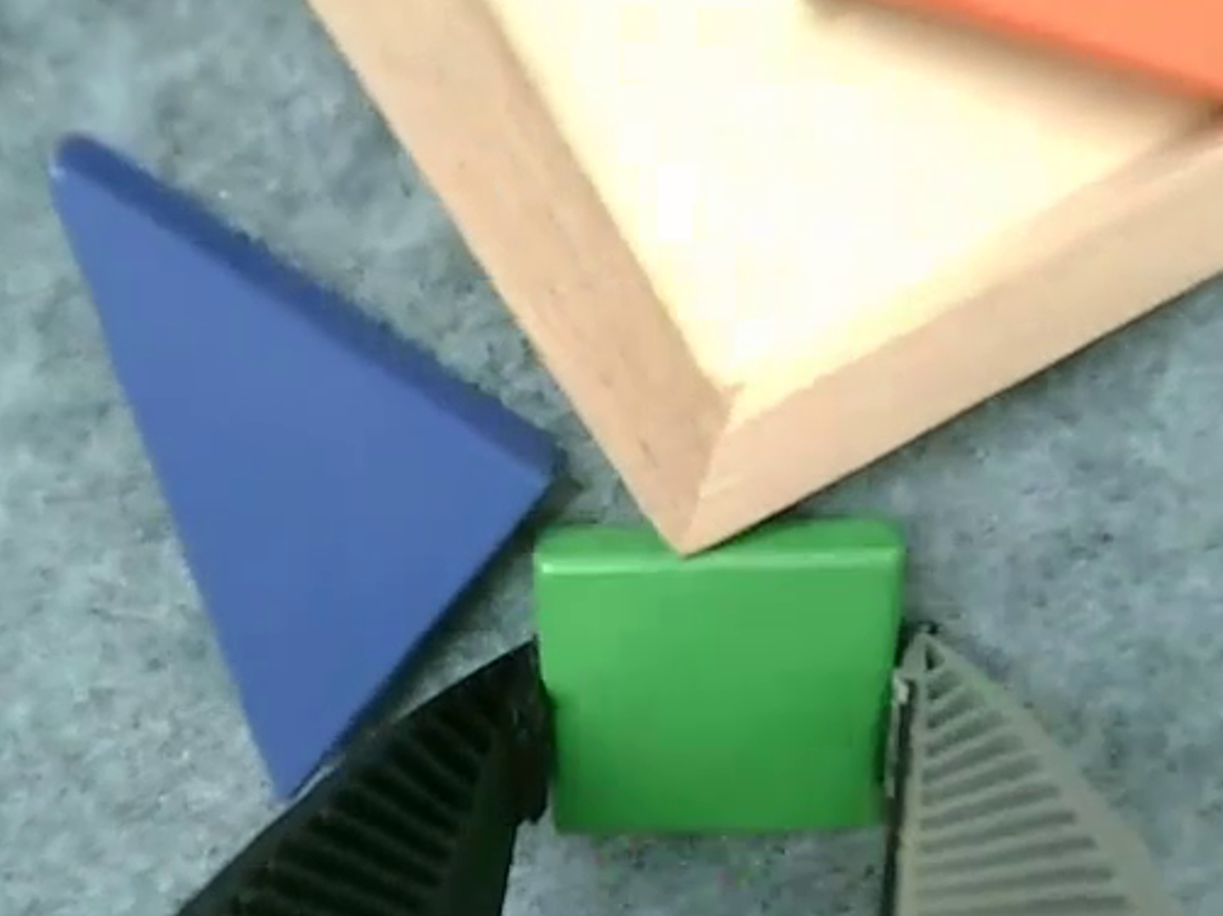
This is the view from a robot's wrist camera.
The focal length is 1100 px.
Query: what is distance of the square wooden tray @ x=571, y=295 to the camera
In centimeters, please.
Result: Its depth is about 9.1 centimeters.
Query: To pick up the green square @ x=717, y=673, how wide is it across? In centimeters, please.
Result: 3.4 centimeters
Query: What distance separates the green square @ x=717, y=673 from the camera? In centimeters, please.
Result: Looks like 10.7 centimeters.
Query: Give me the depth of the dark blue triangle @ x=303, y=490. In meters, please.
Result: Somewhere near 0.095 meters.
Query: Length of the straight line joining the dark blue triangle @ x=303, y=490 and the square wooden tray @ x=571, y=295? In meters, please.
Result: Around 0.029 meters.
